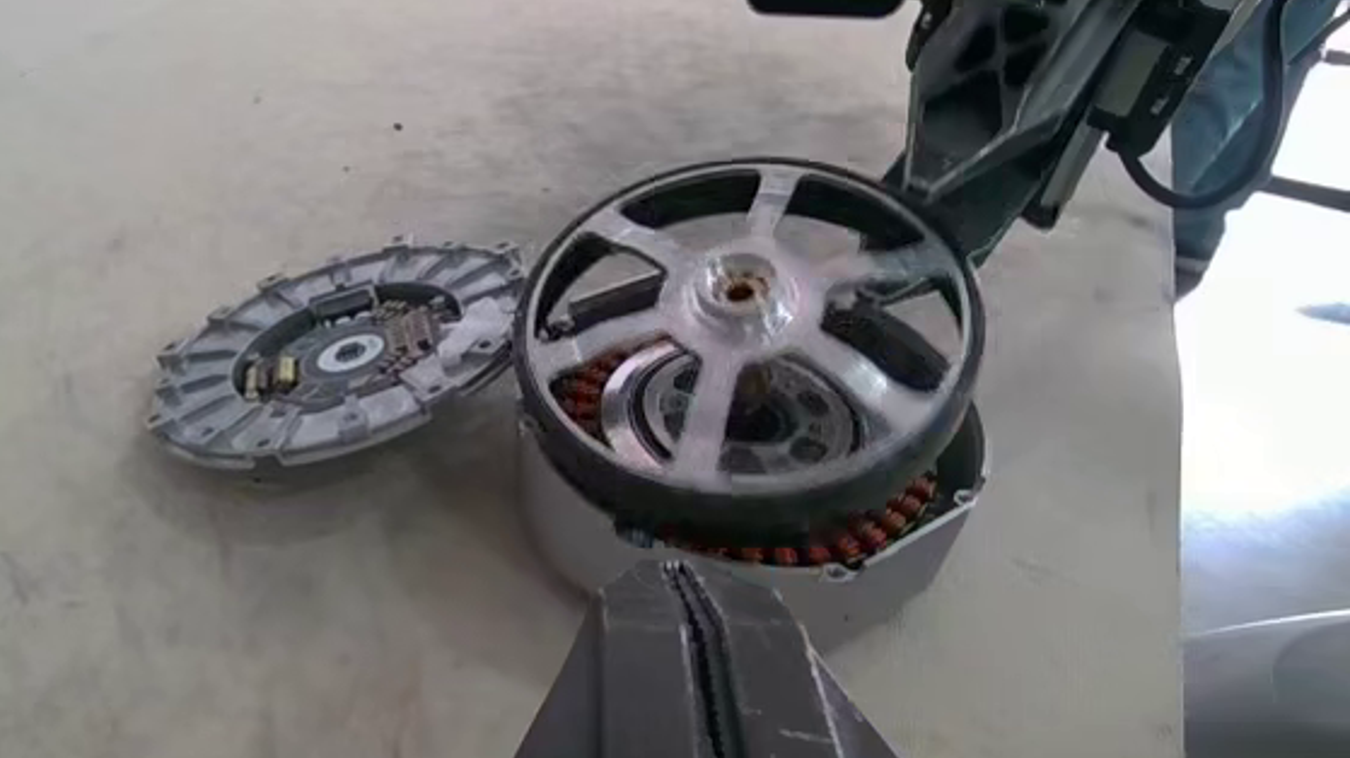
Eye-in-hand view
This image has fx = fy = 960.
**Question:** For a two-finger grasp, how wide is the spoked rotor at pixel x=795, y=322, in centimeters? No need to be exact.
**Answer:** I'd say 8 centimeters.

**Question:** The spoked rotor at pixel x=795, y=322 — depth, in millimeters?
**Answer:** The camera is 159 millimeters from the spoked rotor at pixel x=795, y=322.

